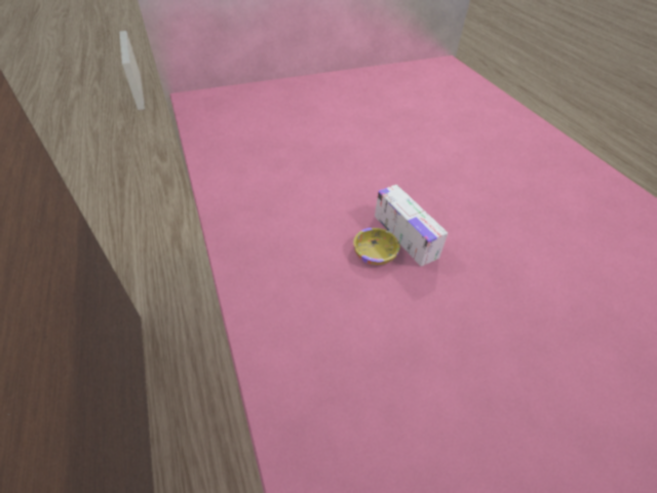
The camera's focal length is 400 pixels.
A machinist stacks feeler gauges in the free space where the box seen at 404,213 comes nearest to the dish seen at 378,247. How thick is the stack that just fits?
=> About 0.7 cm
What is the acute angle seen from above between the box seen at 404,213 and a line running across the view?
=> About 61°
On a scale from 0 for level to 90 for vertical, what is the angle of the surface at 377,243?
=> About 0°
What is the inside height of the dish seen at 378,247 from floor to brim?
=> About 1.1 cm
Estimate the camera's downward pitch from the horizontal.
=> About 47°
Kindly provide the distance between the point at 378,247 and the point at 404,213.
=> About 5.6 cm
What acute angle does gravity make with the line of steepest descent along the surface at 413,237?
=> About 0°
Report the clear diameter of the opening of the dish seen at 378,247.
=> About 5.2 cm
